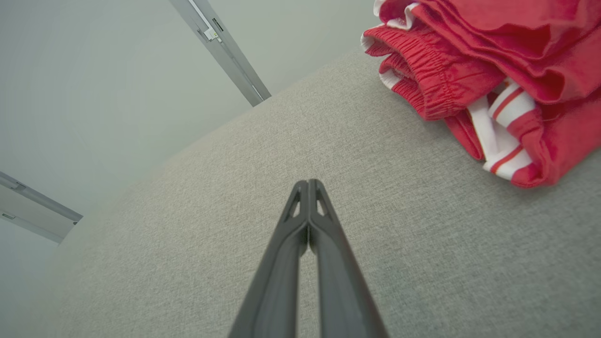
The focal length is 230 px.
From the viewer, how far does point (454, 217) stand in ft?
0.465

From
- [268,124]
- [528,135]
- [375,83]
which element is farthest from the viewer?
[268,124]

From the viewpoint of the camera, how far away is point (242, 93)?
2.377 feet

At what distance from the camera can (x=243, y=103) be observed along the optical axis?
747 millimetres

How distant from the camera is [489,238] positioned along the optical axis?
12.7cm

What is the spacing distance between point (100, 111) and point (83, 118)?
0.240ft

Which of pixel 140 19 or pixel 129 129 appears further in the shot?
pixel 129 129

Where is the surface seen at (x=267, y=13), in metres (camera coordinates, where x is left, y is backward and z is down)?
(0.087, -0.596, -0.403)

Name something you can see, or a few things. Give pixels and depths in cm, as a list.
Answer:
- garment (488, 60): 13.0 cm

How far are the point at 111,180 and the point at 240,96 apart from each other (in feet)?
2.142

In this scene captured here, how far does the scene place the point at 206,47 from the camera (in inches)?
24.76

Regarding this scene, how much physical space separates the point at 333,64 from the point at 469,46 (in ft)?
0.863

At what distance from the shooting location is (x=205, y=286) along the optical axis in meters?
0.198

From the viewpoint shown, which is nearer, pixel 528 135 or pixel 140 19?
pixel 528 135

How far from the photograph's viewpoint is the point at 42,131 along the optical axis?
73.8cm

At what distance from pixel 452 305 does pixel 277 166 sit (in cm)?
18.4

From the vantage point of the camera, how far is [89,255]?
356 millimetres

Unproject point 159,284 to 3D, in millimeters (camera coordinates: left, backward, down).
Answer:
(141, -226, 117)
